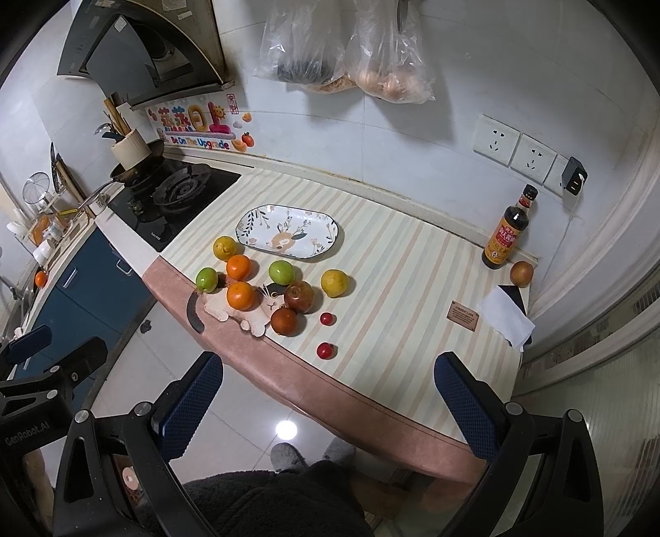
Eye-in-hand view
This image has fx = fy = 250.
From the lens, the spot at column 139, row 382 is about 1174 mm away.
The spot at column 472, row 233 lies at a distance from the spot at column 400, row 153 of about 282 mm.
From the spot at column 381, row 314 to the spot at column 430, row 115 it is 446 mm.
